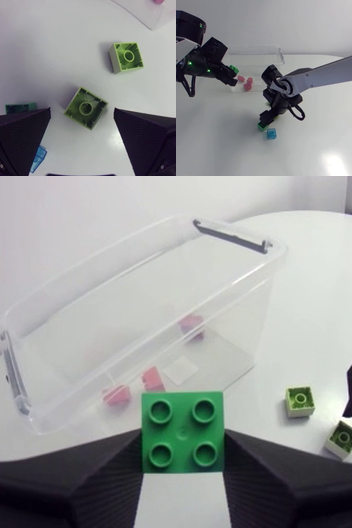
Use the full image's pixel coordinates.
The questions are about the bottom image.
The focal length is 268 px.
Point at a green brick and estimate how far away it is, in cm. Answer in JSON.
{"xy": [184, 428], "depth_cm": 10.1}
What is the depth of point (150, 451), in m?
0.097
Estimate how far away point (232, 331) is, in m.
0.263
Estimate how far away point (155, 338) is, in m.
0.182
